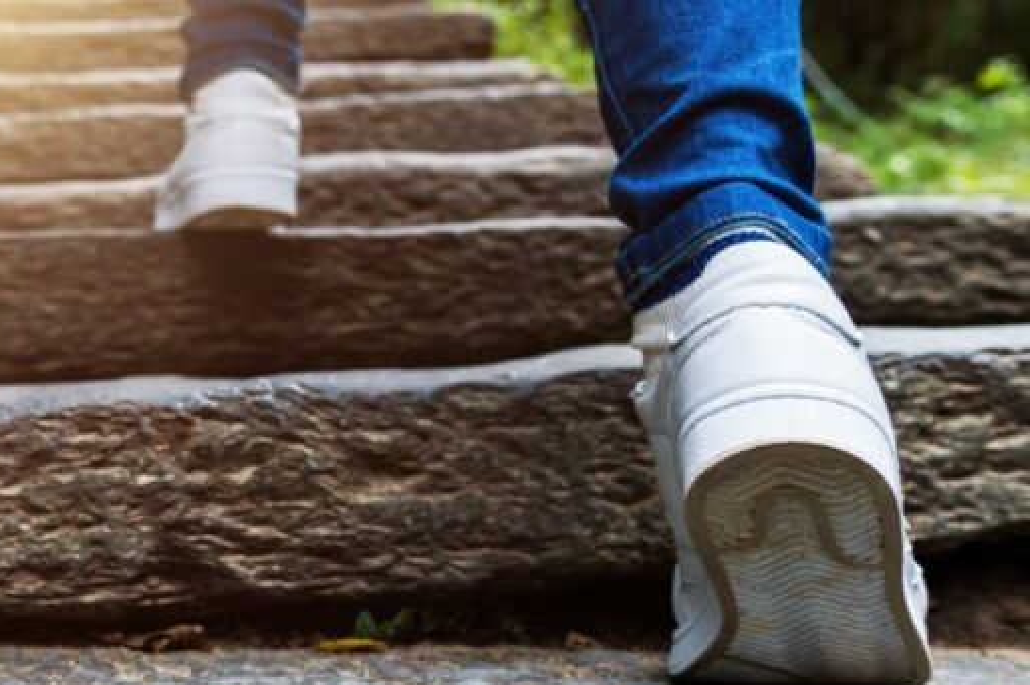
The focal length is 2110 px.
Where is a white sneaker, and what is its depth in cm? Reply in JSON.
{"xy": [777, 480], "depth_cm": 90.9}
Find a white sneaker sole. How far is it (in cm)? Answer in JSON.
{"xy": [803, 557], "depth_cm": 94.2}
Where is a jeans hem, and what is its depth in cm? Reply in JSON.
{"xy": [712, 226], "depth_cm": 94.8}
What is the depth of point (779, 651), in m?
0.994
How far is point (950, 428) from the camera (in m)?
1.181
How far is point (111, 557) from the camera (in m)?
1.121
